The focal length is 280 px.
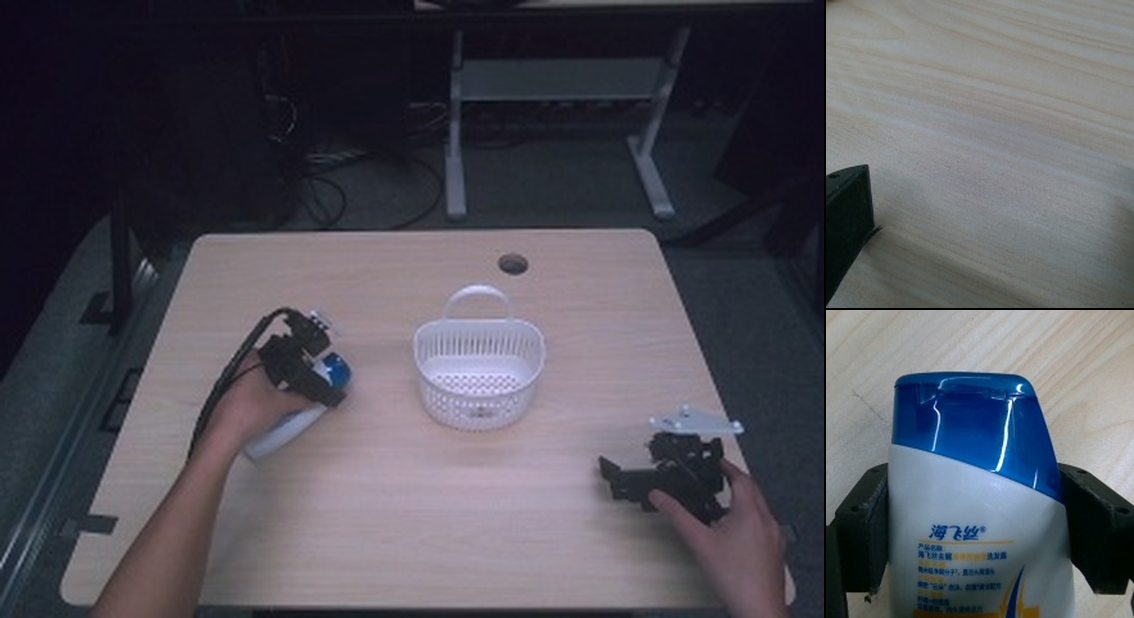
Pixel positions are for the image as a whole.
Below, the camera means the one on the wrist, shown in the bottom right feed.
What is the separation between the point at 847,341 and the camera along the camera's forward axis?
0.12 m

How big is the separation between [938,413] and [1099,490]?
4.9 centimetres

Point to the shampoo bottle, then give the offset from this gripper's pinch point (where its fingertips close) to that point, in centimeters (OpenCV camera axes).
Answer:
(974, 502), offset (0.1, 0.1, -5.0)

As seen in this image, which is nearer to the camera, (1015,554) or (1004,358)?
(1015,554)

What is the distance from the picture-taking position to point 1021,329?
0.13 m

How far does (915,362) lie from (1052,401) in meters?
0.06

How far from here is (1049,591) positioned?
69mm

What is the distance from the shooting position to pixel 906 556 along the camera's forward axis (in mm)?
64

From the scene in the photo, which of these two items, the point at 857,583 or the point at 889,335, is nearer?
the point at 857,583

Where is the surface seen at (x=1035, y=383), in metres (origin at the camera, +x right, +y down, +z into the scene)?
(0.025, -0.036, 0.129)

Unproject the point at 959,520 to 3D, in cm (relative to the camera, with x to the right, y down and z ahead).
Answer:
(-0.5, 1.3, 6.2)

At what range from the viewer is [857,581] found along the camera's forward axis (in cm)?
6.6

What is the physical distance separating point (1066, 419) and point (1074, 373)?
22 millimetres

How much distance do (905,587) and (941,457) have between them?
32 mm

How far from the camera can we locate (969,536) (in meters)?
0.06

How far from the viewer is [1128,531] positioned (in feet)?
0.23

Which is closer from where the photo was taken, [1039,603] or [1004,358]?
[1039,603]

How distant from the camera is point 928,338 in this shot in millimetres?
125
